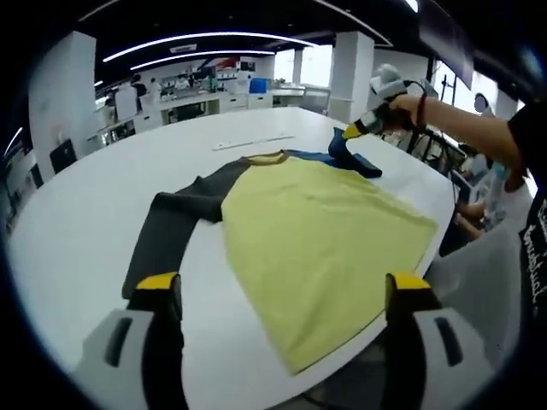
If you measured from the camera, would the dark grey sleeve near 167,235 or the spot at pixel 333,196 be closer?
dark grey sleeve near 167,235
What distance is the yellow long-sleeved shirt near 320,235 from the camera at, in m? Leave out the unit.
0.266
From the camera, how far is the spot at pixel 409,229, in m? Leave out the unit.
0.282
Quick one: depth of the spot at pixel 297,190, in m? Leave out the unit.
0.354
